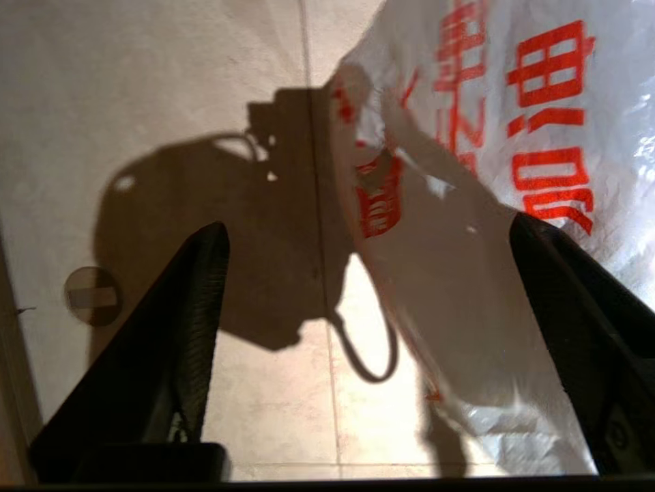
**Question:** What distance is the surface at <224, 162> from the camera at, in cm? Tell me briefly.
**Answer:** I'd estimate 39.8 cm.

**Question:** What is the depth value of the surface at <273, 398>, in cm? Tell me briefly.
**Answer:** Estimated at 43.3 cm.

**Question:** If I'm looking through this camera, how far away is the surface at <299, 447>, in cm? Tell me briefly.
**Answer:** Close to 43.9 cm.

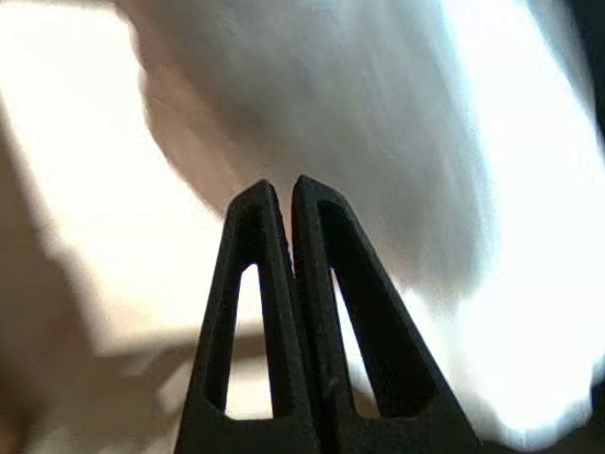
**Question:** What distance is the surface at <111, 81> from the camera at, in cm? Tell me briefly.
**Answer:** I'd estimate 43.9 cm.

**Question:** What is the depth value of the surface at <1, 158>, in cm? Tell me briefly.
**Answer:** Estimated at 46.7 cm.

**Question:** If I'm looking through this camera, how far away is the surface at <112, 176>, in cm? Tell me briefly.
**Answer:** Close to 47.5 cm.

